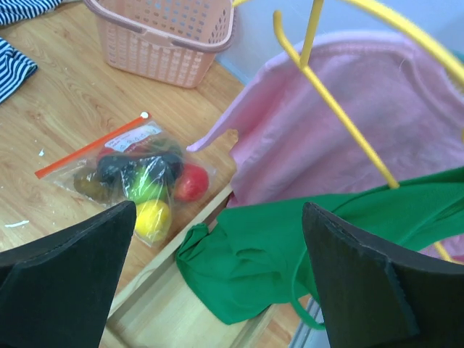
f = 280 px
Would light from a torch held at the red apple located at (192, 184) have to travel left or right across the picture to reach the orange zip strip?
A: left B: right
A
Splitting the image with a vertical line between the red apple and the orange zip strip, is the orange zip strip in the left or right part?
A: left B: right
A
